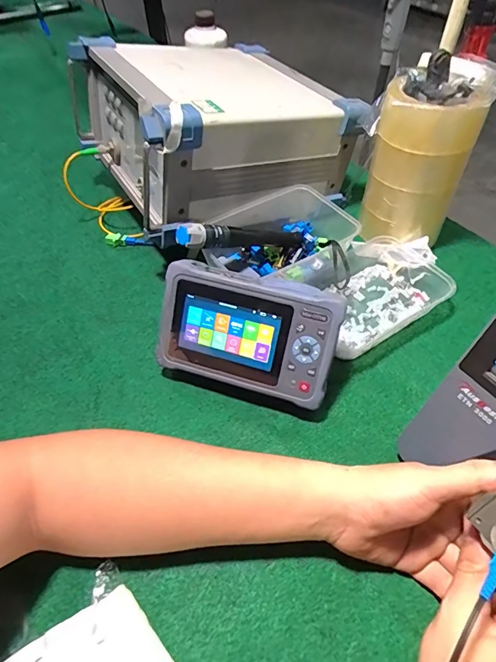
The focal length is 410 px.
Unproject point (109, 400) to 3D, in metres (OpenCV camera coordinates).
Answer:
(-0.139, 0.070, 0.415)

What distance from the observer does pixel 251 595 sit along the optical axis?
0.312m

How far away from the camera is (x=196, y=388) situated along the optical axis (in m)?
0.426

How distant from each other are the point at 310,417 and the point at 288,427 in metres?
0.025

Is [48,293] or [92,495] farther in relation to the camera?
[48,293]

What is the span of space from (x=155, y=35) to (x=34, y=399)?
3.414 ft

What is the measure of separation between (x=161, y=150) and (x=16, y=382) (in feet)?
0.922

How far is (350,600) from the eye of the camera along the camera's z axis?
1.016 feet

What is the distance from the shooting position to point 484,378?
286mm

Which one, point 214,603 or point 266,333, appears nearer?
point 214,603

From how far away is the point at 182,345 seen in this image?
40.9 cm

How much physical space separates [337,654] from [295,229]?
440mm

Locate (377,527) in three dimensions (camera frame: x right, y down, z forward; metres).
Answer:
(0.089, 0.136, 0.284)

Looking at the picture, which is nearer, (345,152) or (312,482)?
(312,482)

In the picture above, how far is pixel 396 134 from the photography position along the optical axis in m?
0.460

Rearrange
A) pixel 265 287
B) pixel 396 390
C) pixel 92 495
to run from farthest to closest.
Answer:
pixel 396 390
pixel 265 287
pixel 92 495

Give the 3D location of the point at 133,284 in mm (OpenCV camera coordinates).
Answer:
(-143, -58, 517)

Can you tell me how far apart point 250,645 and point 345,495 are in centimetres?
12.7

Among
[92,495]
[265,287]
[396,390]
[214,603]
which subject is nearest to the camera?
[92,495]

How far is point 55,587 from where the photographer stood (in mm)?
314

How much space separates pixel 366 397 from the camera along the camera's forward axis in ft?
1.372

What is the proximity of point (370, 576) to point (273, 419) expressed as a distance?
150mm

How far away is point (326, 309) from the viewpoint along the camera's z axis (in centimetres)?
36.2
